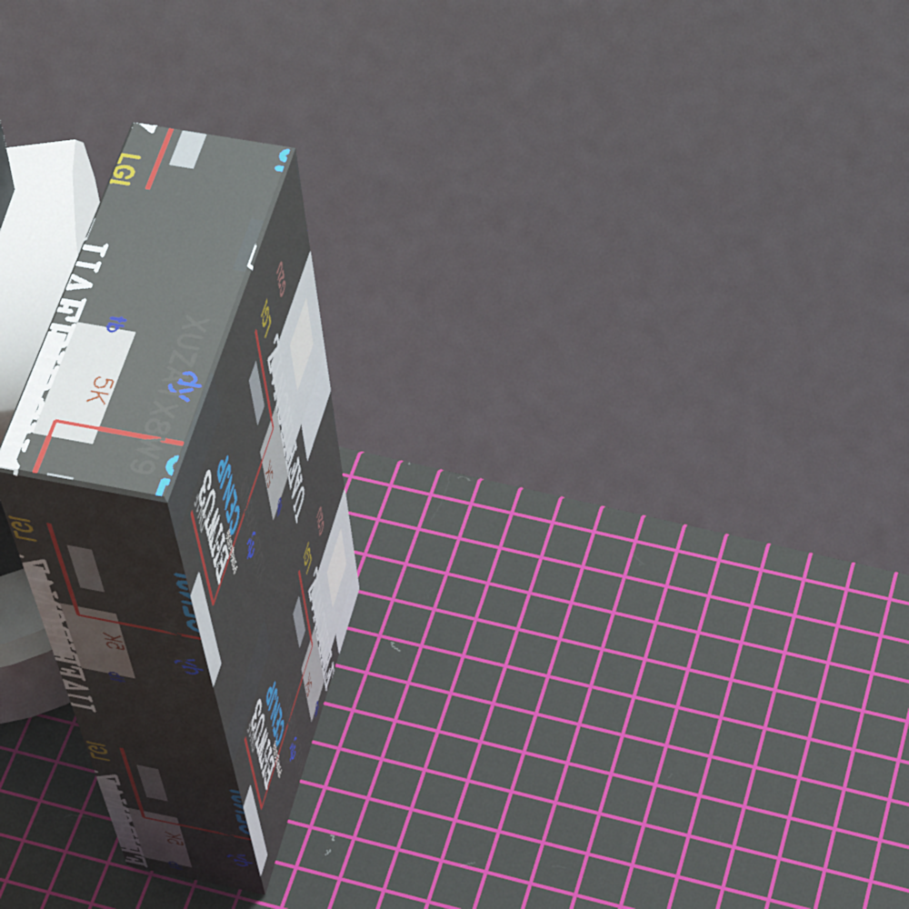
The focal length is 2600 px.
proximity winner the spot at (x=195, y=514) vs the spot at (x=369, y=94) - The spot at (x=195, y=514).
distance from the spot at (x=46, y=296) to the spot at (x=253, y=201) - 3 inches.
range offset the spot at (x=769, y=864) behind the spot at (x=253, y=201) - 4 inches.
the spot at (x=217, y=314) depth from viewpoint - 20 inches.
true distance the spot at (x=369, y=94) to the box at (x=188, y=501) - 23 inches.
